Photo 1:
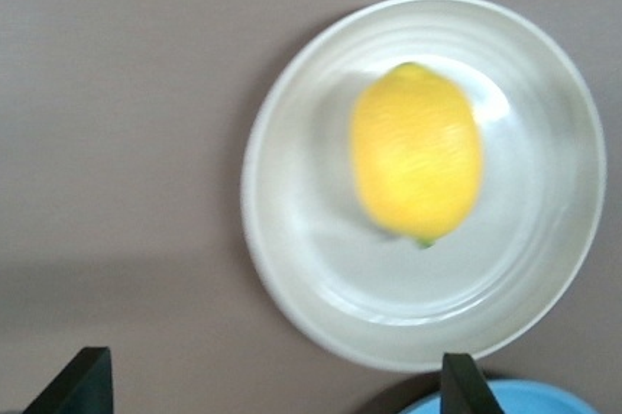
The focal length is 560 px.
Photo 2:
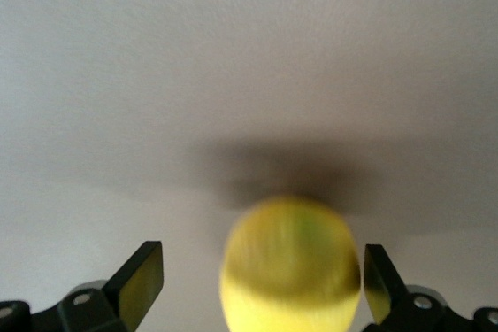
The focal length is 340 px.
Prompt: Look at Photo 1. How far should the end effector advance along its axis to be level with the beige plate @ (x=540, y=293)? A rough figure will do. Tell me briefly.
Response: 6 inches forward.

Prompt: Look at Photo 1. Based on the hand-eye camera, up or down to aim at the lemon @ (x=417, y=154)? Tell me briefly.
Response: The answer is up.

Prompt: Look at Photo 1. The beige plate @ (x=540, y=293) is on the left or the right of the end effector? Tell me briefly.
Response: Should be right.

